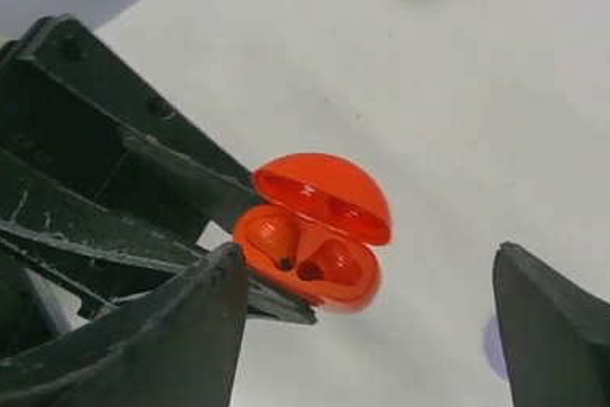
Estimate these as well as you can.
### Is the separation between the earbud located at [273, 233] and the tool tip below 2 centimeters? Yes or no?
no

